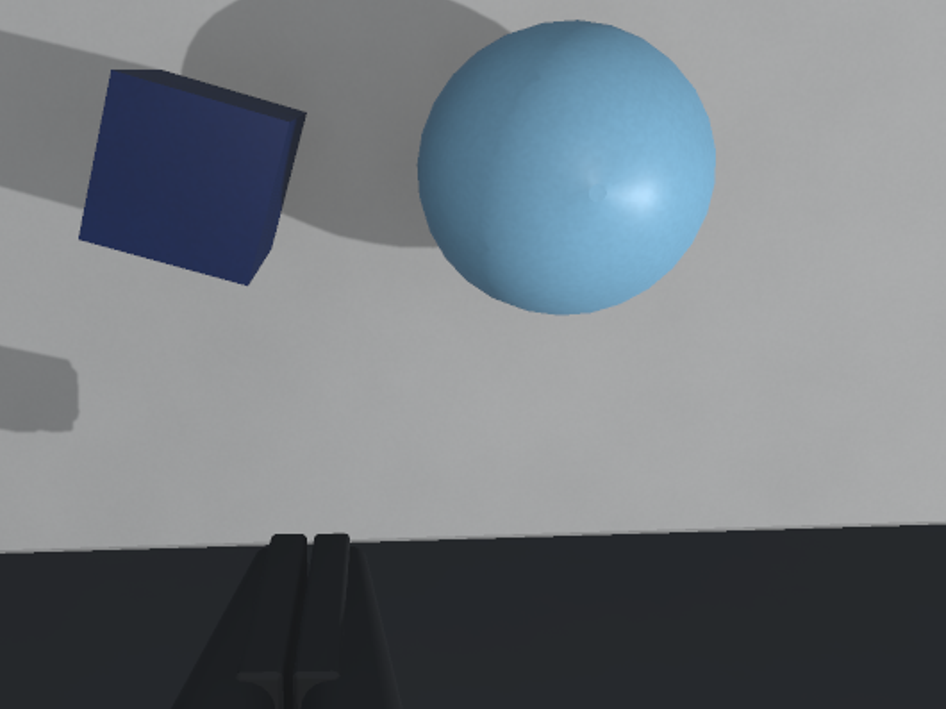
1. Sideways move to line up with the ball at pixel x=566, y=166, please.
A. 3.3 centimeters to the right
B. 3.3 centimeters to the left
A
2. Sideways move to line up with the block at pixel x=190, y=174, please. Answer in cm.
1.7 centimeters to the left.
3. Sideways move to line up with the spot at x=47, y=150, please.
A. 4.8 centimeters to the left
B. 4.8 centimeters to the right
A
4. Sideways move to line up with the spot at x=929, y=252, please.
A. 10.9 centimeters to the left
B. 10.9 centimeters to the right
B
5. The spot at x=325, y=34 closer than 10 centimeters to the fingertips?
A. No
B. Yes
B
